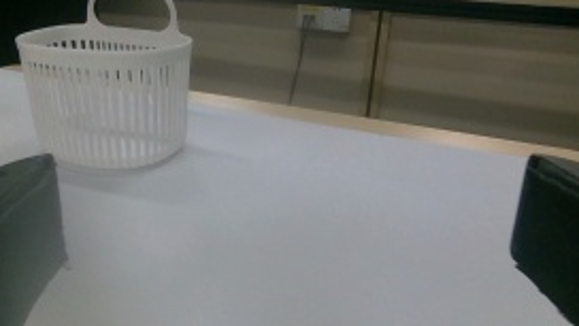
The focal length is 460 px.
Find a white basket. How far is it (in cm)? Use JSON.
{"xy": [105, 71], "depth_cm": 32.3}
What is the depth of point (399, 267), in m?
0.257
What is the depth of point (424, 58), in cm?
144.5
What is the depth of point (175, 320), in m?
0.218
